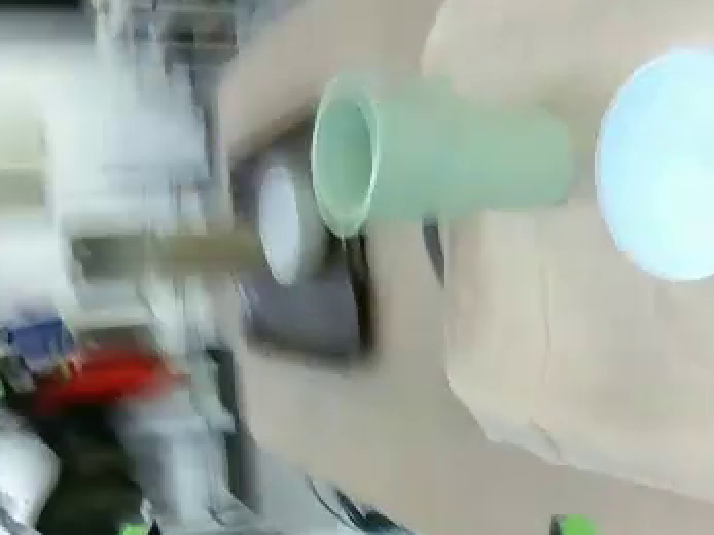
Input: Please report the distance between the lens and pixel column 552, row 441. In metres, please.
Output: 0.52
Input: Please report the distance between the lens and pixel column 140, row 212. In metres, please.
Output: 4.69
Input: Please report the distance between the lens and pixel column 19, row 143. In metres, please.
Output: 4.36
